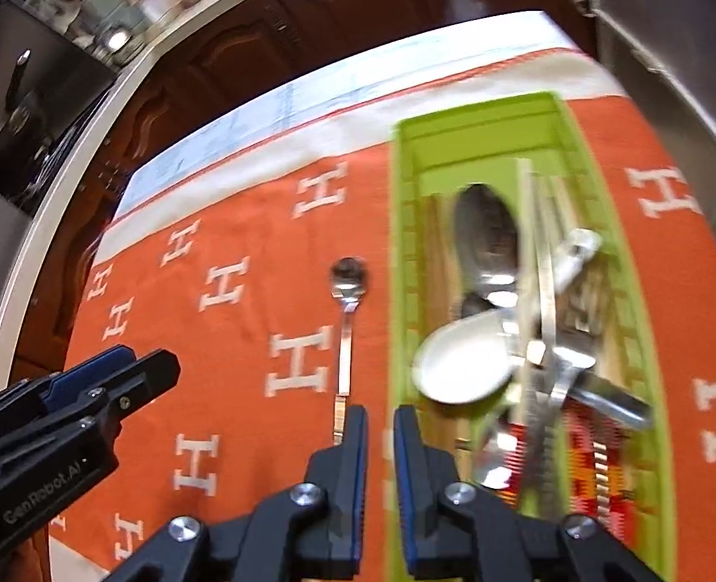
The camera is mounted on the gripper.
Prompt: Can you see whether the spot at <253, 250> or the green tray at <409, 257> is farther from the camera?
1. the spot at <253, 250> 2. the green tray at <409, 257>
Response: 1

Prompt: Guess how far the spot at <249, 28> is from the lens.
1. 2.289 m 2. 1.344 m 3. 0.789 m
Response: 3

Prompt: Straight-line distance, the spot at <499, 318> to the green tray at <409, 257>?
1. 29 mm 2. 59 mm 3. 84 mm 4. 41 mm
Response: 2

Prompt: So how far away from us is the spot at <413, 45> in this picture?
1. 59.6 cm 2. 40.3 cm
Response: 2

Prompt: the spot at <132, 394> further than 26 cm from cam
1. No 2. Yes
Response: 1

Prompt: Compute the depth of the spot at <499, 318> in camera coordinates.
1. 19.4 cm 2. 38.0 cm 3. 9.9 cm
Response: 1

